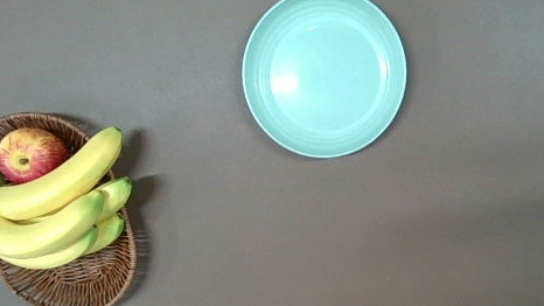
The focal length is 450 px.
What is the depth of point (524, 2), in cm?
54.3
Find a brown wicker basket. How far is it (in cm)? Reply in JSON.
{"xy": [82, 287], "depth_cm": 63.6}
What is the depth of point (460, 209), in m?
0.602
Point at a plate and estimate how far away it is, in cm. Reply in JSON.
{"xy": [323, 64], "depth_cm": 56.2}
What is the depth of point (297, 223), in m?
0.615
